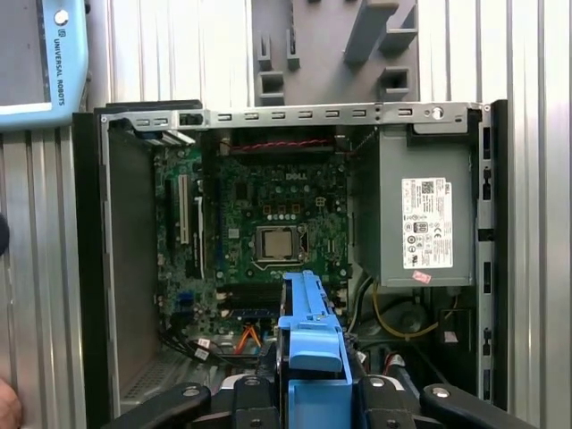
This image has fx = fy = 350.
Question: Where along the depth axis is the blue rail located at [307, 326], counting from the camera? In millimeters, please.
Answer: 146 mm

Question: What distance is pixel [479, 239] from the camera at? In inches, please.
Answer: 11.5 in

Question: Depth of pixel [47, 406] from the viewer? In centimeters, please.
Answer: 48.3 cm

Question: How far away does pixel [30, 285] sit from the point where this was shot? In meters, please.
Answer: 0.477 m

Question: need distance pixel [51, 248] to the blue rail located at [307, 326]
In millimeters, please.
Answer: 463 mm

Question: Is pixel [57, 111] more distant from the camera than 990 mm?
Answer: no

